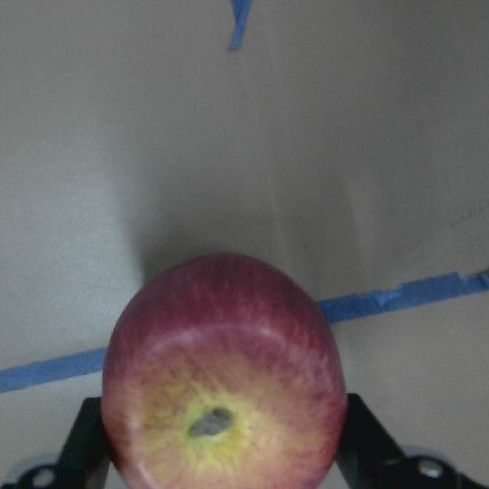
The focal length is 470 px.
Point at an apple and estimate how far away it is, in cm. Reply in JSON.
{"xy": [224, 396], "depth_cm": 11.4}
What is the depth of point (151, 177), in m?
0.166
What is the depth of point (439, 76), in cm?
15.2
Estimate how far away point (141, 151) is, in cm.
16.4
